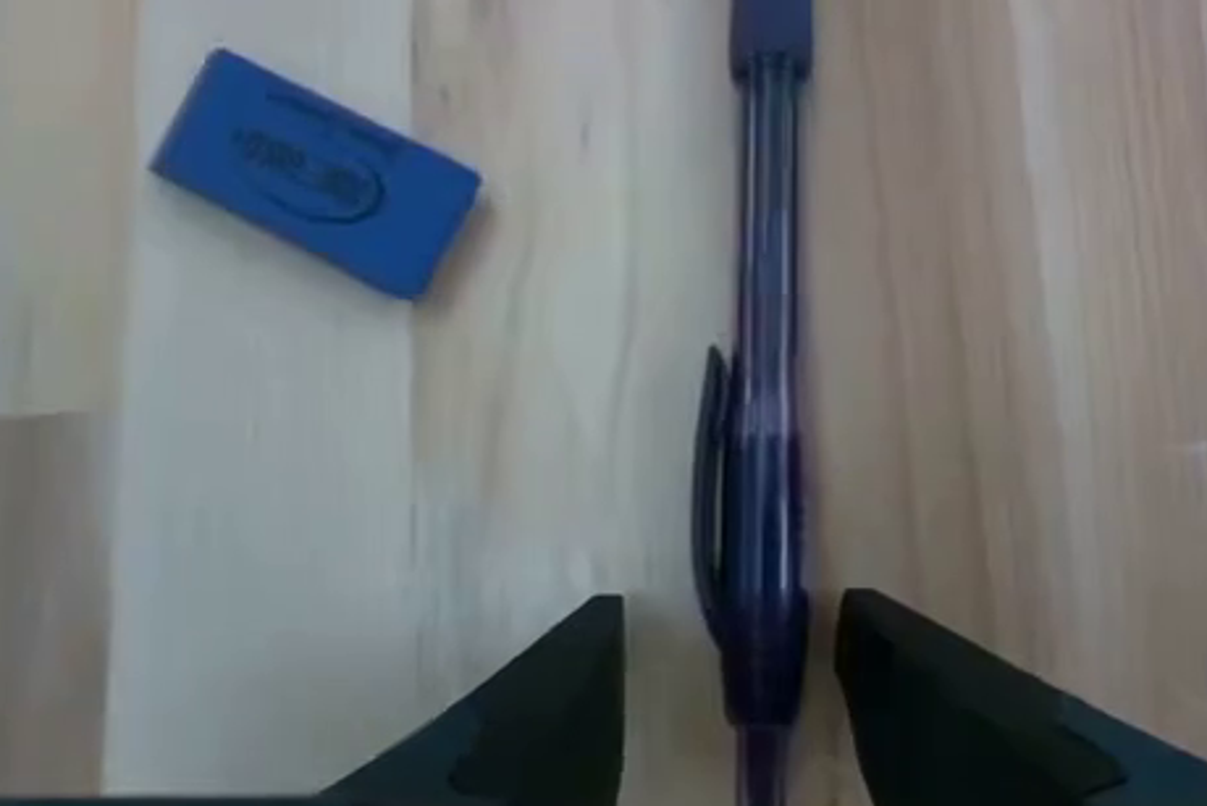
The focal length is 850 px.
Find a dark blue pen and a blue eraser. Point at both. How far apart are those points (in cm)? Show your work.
Dark blue pen: at (762, 473), depth ~ 10.9 cm
Blue eraser: at (316, 179), depth ~ 11.8 cm
Difference in the image plane ~ 7.3 cm
Depth difference = 11.8 - 10.9 = 0.9 cm
Straight-line distance = sqrt(difference in the image plane**2 + depth difference**2) = sqrt(7.3**2 + 0.9**2) = 7.4 cm
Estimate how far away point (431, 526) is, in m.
0.116
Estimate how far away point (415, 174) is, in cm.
11.6
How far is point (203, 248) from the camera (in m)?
0.124
